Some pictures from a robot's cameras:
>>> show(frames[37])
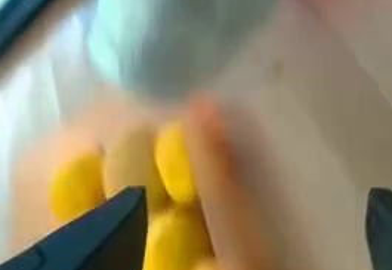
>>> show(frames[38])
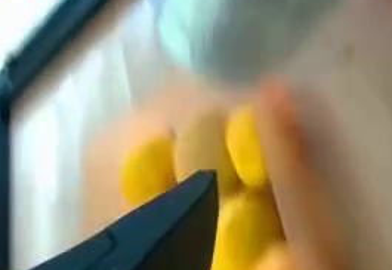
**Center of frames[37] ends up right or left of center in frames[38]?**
right

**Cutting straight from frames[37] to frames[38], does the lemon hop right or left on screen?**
right

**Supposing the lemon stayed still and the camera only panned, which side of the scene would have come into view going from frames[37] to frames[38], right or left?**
left

